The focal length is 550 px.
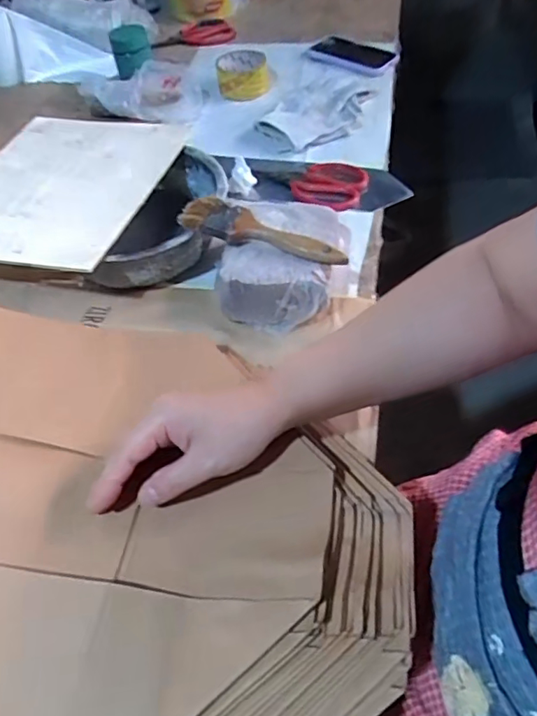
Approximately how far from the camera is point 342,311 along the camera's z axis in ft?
1.954

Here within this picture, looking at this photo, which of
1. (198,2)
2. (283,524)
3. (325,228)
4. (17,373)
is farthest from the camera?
(198,2)

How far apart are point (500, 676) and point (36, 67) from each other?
1431 mm

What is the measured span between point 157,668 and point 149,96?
0.875 m

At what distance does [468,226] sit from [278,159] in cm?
119.1

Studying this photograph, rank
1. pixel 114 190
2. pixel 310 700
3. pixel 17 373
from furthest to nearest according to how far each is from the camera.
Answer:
pixel 114 190
pixel 17 373
pixel 310 700

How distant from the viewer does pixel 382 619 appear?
361mm

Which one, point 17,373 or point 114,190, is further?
point 114,190

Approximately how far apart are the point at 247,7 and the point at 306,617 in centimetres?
118.8

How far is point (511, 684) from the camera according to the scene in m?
0.339

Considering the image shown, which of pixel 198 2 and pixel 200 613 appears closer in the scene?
pixel 200 613

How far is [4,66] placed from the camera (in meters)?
1.253

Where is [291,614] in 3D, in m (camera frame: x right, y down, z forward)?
(0.014, 0.153, 0.326)

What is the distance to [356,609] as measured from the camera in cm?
34.6

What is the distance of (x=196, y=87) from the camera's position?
0.935 meters

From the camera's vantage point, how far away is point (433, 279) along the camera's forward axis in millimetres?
411

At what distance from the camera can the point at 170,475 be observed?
0.366 meters

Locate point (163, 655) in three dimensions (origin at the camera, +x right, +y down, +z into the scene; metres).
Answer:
(-0.062, 0.175, 0.322)

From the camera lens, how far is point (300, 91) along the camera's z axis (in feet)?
2.936

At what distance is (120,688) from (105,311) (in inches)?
16.13

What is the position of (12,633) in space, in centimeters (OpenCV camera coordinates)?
(-15.4, 16.5, 32.9)

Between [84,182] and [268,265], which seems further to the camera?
[84,182]

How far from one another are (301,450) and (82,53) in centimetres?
114.3
